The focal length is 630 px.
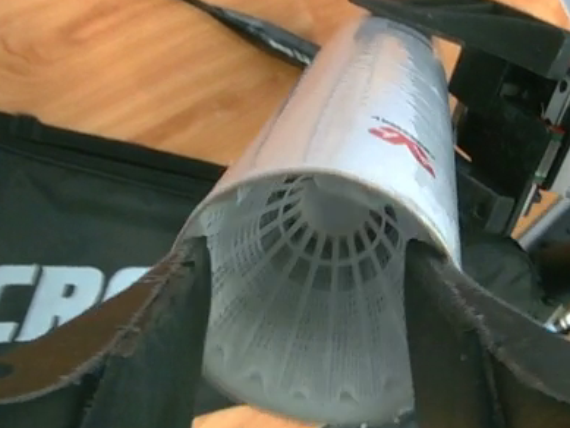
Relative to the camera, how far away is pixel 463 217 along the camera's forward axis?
0.329 metres

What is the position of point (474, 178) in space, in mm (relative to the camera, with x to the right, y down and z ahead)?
(98, -19, 323)

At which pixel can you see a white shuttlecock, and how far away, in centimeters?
(317, 302), 17.1 centimeters

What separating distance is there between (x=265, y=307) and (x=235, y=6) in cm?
41.5

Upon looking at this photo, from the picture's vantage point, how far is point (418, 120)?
18.4cm

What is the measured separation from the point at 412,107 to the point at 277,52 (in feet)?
1.168

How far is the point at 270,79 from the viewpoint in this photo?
0.533 metres

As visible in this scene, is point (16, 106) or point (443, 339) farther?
point (16, 106)

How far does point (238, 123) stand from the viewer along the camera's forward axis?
516mm

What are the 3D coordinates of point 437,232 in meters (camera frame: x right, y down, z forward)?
(0.031, 0.004, 0.126)

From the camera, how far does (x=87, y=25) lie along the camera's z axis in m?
0.468

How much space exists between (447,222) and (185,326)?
2.46 inches

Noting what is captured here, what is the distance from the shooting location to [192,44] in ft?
1.655

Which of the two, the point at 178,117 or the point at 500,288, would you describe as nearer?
the point at 178,117

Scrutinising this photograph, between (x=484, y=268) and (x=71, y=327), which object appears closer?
(x=71, y=327)

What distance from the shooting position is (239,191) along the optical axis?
13.9 cm

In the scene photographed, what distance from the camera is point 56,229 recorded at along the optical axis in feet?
1.416
